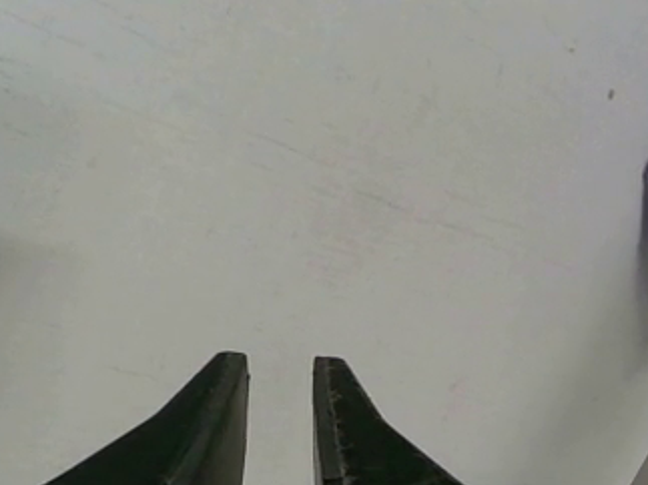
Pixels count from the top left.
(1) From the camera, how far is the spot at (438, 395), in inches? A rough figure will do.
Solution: 17 inches
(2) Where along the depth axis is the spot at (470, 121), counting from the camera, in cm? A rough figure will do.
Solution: 36 centimeters
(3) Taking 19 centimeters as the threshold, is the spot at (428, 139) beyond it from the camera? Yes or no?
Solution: Yes
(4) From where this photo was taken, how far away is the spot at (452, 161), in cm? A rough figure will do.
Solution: 36 centimeters
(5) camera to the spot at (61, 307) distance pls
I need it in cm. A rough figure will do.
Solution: 26 centimeters
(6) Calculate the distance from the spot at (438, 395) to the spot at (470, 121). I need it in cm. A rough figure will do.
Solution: 16 centimeters
